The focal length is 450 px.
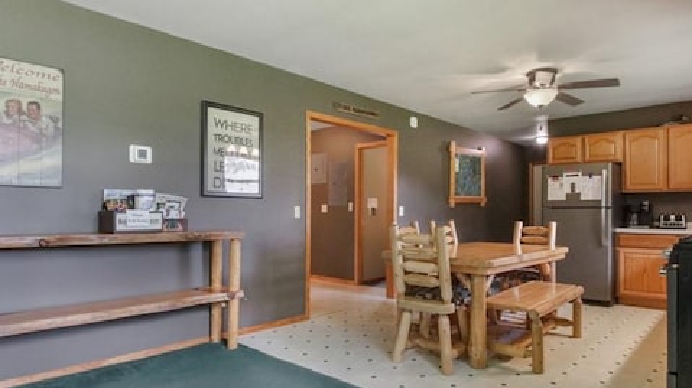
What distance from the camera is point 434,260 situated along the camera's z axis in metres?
2.85

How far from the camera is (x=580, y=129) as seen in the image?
18.8 feet

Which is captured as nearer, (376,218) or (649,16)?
(649,16)

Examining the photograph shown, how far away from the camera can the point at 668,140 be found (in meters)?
4.81

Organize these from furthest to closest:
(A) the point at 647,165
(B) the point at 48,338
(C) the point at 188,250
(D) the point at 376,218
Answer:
(D) the point at 376,218
(A) the point at 647,165
(C) the point at 188,250
(B) the point at 48,338

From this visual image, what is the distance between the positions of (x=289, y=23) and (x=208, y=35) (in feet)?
2.23

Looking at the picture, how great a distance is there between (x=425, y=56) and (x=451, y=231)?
1634mm

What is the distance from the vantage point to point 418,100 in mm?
5087

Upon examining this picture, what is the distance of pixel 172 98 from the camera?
3427mm

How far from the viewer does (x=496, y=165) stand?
23.7ft

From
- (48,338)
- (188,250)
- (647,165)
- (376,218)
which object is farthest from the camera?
(376,218)

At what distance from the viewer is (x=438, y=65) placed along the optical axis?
12.8 ft

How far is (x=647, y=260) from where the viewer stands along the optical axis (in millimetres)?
4663

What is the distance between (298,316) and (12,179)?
7.96ft

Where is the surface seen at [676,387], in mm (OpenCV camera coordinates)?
(1659, 970, 2113)

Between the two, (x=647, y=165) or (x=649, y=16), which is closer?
(x=649, y=16)

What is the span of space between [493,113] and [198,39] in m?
3.63

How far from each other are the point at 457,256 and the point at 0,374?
2826mm

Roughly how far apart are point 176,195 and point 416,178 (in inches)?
122

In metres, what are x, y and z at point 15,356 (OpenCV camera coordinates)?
(-1.93, 0.96, 2.68)

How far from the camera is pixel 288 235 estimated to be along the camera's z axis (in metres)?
4.17

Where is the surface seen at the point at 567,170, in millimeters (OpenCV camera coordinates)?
(2612, -271, 5150)

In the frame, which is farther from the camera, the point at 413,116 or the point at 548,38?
the point at 413,116
